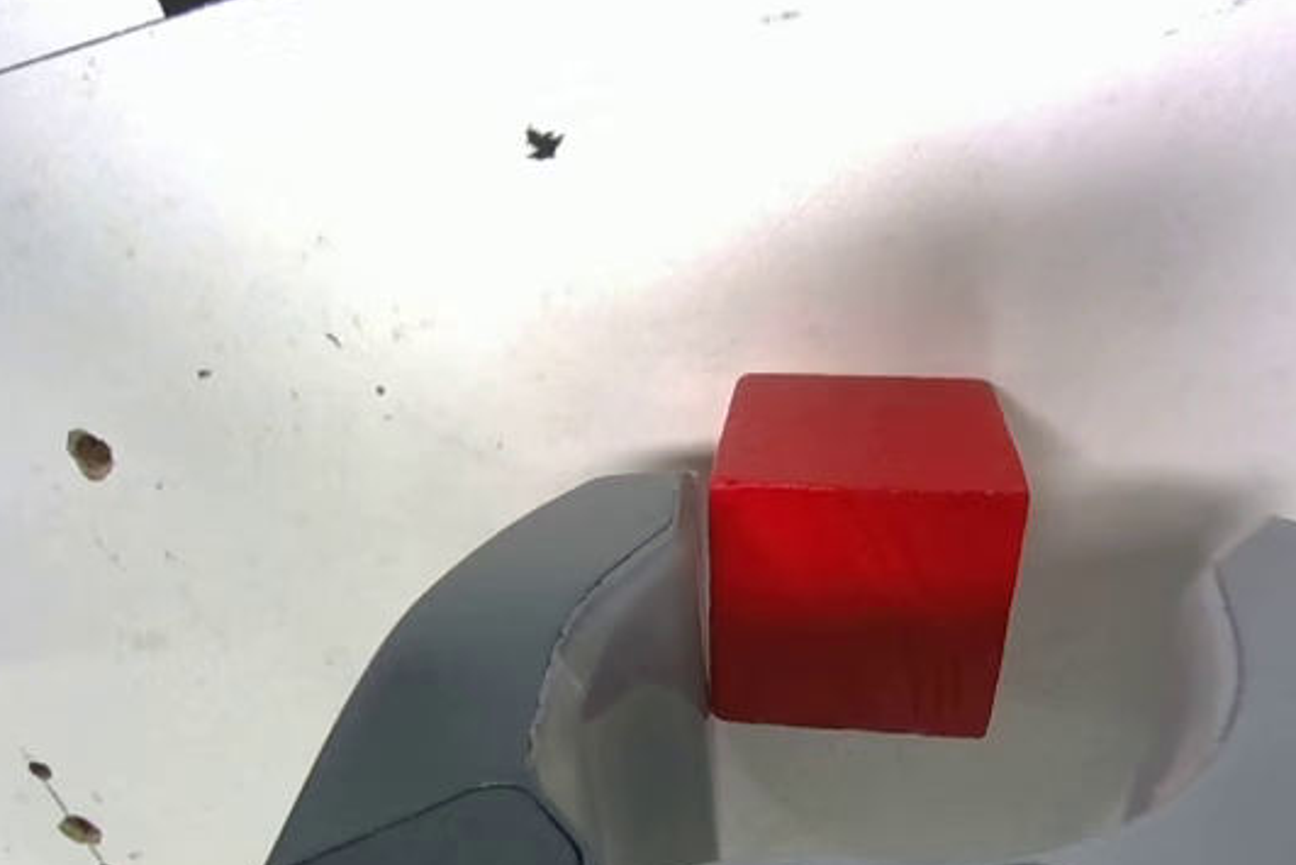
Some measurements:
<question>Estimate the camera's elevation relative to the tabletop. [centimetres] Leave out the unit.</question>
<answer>14.7</answer>
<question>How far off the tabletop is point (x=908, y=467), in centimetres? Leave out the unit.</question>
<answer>3.5</answer>
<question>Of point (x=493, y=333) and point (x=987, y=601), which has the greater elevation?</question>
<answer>point (x=987, y=601)</answer>
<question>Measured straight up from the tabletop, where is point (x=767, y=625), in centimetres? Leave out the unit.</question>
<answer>4.2</answer>
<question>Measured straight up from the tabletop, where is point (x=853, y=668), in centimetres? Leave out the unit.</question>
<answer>4.3</answer>
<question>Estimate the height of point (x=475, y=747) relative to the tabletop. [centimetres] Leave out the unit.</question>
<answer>8.8</answer>
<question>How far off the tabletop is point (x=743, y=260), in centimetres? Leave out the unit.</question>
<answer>0.0</answer>
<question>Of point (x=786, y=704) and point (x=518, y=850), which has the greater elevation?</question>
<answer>point (x=518, y=850)</answer>
